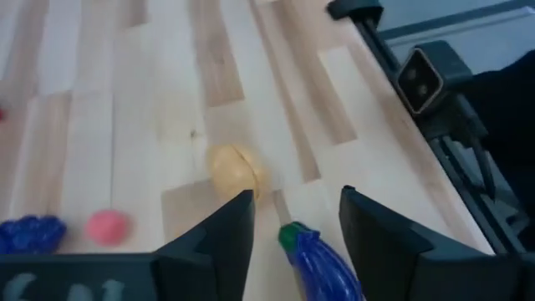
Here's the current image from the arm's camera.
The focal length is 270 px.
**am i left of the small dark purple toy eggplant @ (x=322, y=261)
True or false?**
True

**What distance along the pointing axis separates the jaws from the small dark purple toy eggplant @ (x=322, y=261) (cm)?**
Around 4.4 cm forward.

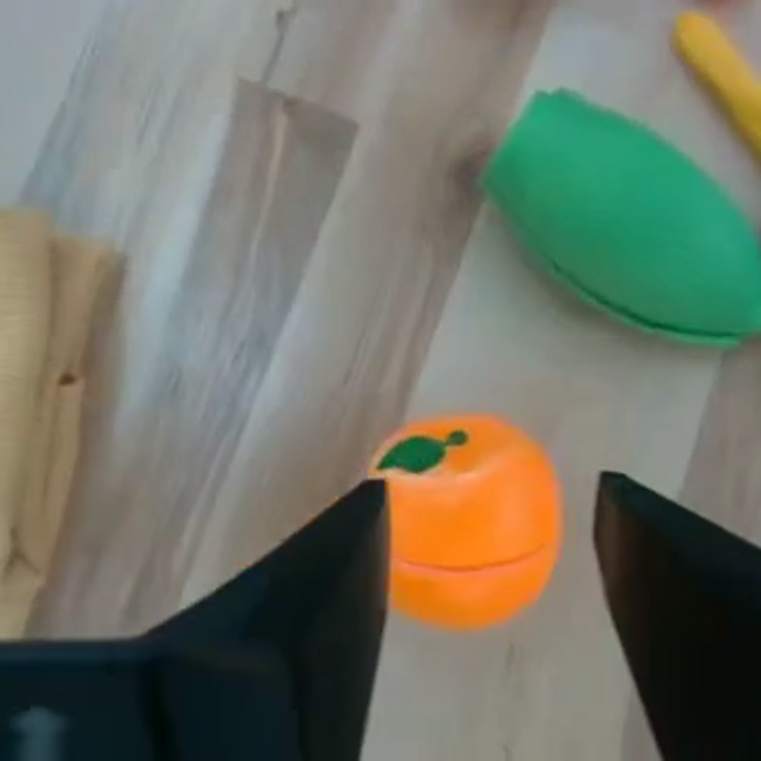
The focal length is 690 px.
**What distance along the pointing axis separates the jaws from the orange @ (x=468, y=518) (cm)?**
Around 4.4 cm forward.

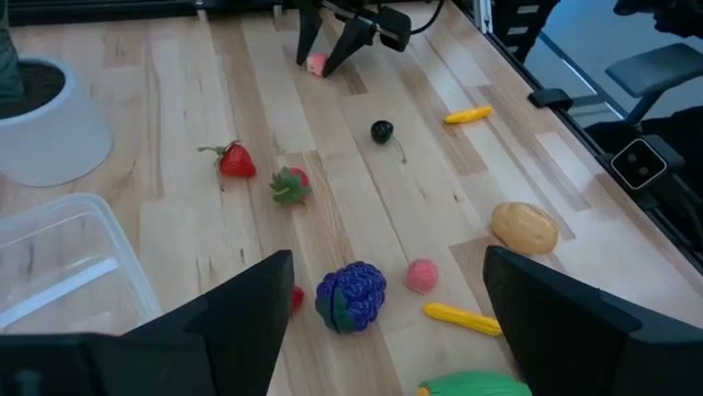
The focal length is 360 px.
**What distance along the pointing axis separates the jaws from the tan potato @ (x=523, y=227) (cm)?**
Around 19.2 cm forward.

